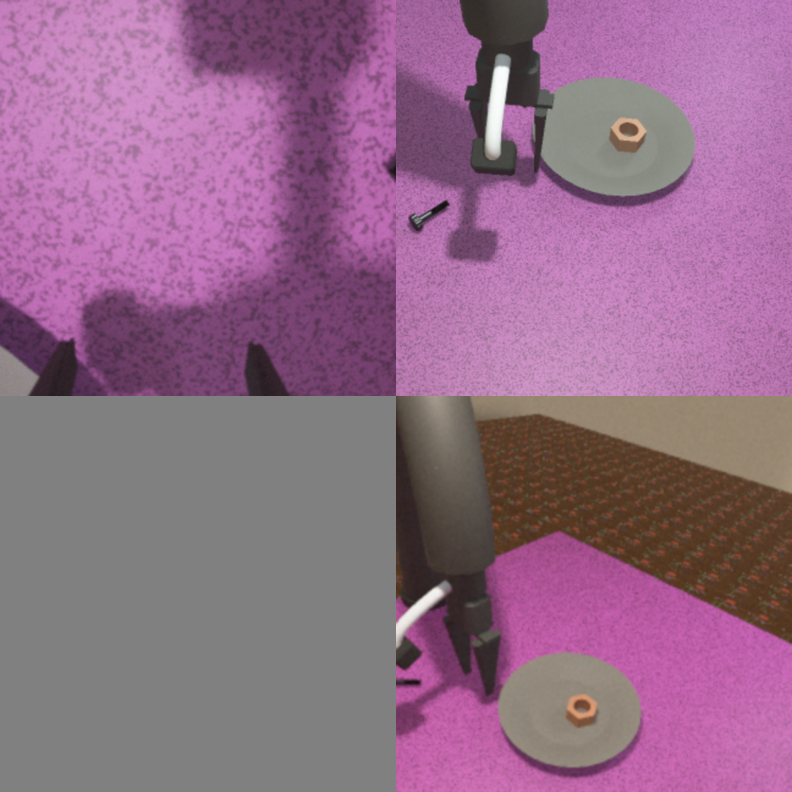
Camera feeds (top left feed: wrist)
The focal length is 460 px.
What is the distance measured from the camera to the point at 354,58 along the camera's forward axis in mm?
122

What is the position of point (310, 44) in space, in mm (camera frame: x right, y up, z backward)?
(31, 42, -120)

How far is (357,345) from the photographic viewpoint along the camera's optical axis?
0.154 metres

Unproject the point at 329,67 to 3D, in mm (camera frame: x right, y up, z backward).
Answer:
(37, 37, -122)

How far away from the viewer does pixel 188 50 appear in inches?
4.74

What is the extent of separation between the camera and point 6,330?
149mm

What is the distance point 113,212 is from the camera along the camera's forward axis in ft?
0.443

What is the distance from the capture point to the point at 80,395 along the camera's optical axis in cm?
15.9

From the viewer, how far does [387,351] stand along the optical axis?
156 millimetres

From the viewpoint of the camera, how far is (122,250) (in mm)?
140

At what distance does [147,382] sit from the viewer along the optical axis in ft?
0.517
